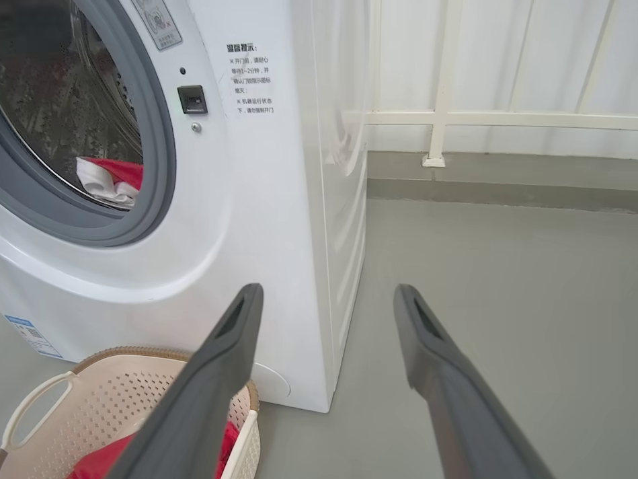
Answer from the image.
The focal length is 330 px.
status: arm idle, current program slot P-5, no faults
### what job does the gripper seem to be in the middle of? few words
Loading or unloading laundry

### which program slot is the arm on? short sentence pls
The arm is on program slot P-5.

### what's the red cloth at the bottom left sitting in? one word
Basket

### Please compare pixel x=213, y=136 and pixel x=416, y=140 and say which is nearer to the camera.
Pixel x=213, y=136.

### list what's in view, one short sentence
There's a white washing machine, a basket, red and white cloth, a white railing, a grey floor and two gripper fingers.

